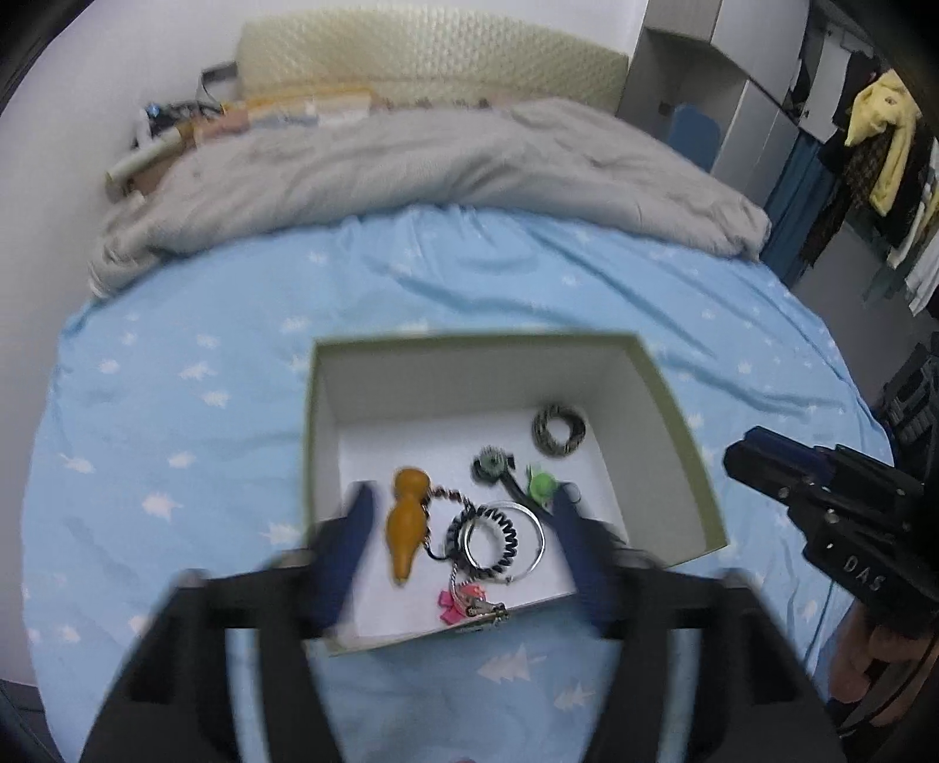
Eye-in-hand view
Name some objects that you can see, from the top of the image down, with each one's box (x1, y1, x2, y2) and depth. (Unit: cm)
gray blanket: [90, 99, 769, 298], 73.2 cm
blue chair: [665, 103, 721, 173], 107.9 cm
white cardboard box: [304, 334, 726, 650], 28.3 cm
dark braided bracelet: [532, 404, 586, 457], 31.6 cm
brown wooden gourd: [386, 468, 431, 585], 24.2 cm
green round trinket: [528, 470, 559, 506], 29.2 cm
silver bangle: [459, 501, 546, 585], 26.3 cm
dark braided bracelet: [445, 505, 518, 580], 25.6 cm

